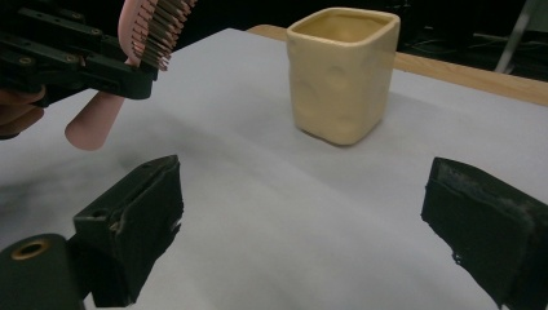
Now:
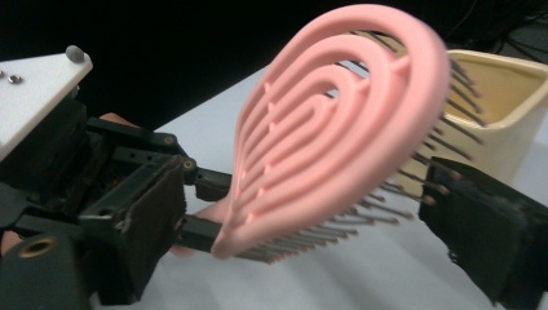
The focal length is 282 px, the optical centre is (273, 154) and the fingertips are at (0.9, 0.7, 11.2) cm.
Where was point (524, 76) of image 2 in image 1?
[379, 23]
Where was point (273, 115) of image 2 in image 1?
out of view
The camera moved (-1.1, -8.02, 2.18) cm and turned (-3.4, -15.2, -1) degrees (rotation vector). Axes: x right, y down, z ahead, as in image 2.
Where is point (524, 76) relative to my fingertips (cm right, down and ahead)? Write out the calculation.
Match in image 1: (379, 23)
Lens distortion: small
With the camera's turn undone = (379, 23) rotated by (3.4, 15.2, 1) degrees = (485, -18)
Disparity in y = -18 - 76 = -94 px
Pixels from centre = -18 - 154 = -172 px
Depth = (focal length * move down - pixels from centre * move ahead) / disparity = (282 * (-8.02) - (-172) * 2.18) / (-94) = (-2261.64 - (-374.96)) / (-94) = -1886.68 / (-94) = 20.1 cm
Right of the camera ≈ 18.1 cm
Down from the camera ≈ -5.6 cm
From the fingertips = (right, down, depth) - fingertips = (18.1, -5.6, 20.1) - (0.9, 0.7, 11.2) = (17.2, -6.3, 8.9) cm
Between the fingers? no
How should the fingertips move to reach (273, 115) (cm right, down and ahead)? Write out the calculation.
Match in image 1: out of view, so can't triangulate
Depth by eye ≈ 8.9 cm
Right of the camera = (x - centre x) * depth / focal length = (273 - 273) * 8.9 / 282 = 0.0 cm
Down from the camera = (y - centre y) * depth / focal length = (115 - 154) * 8.9 / 282 = -1.2 cm
From the fingertips = (right, down, depth) - fingertips = (0.0, -1.2, 8.9) - (0.9, 0.7, 11.2) = (-0.9, -1.9, -2.3) cm
Between the fingers? no
